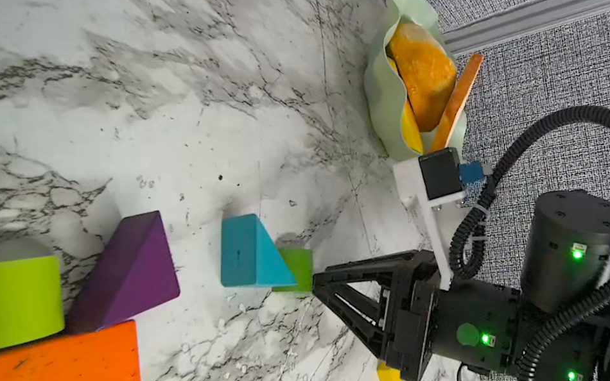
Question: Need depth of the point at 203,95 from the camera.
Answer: Looks like 29.0 cm.

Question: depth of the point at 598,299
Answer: It's 20.9 cm away.

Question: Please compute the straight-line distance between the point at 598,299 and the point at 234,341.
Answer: They're about 21.6 cm apart.

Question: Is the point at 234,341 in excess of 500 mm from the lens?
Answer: No

